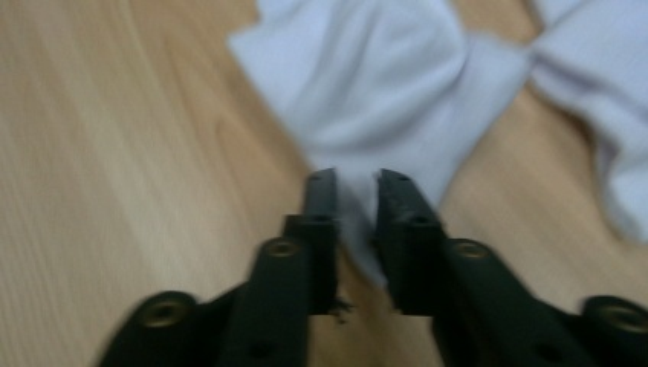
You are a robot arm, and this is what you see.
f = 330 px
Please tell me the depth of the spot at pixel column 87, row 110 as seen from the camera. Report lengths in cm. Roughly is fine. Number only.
13
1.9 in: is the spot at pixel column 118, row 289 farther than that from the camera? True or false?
true
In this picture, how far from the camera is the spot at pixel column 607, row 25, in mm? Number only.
131
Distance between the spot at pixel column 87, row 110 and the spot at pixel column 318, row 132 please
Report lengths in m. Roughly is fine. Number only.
0.10
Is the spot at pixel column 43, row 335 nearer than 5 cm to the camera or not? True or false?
false
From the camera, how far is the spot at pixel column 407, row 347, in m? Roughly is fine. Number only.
0.11
